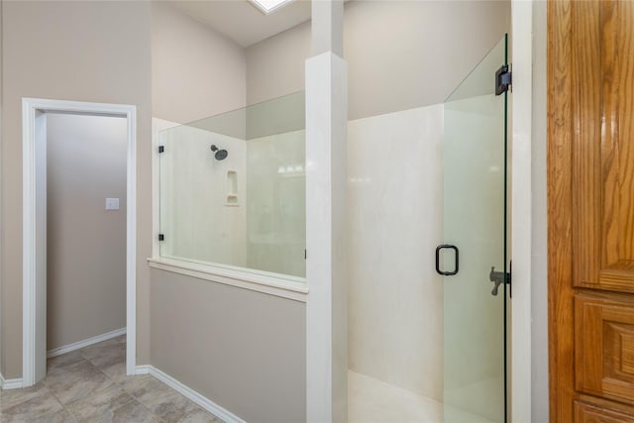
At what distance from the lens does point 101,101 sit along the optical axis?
7.38 feet

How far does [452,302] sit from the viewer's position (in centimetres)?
177

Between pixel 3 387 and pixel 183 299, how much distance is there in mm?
1436

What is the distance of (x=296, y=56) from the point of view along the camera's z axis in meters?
2.75

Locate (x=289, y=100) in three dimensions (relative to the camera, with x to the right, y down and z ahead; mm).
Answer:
(-168, -684, 1823)

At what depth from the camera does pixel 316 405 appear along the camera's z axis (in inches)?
55.3

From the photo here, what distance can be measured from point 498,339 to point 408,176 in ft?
3.66

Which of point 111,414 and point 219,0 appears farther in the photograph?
point 219,0

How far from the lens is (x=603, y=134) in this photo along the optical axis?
83 centimetres

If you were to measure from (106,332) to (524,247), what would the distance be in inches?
141

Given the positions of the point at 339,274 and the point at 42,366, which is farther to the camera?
the point at 42,366

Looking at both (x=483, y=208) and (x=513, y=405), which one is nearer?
(x=513, y=405)

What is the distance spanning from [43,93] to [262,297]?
7.20 feet

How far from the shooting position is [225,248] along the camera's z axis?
228cm

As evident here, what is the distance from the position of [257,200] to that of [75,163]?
6.12ft

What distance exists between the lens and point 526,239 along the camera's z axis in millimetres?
938

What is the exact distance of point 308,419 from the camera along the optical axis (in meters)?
1.43

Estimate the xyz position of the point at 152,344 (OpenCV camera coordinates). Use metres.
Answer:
(-1.30, 1.05, 2.34)

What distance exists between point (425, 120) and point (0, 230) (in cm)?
309

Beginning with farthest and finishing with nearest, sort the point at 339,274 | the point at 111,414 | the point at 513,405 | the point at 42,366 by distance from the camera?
1. the point at 42,366
2. the point at 111,414
3. the point at 339,274
4. the point at 513,405

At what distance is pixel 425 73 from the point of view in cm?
200

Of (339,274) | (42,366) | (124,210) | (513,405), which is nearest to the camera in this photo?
(513,405)

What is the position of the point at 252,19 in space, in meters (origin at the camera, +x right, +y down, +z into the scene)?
(-0.58, -1.73, 2.66)
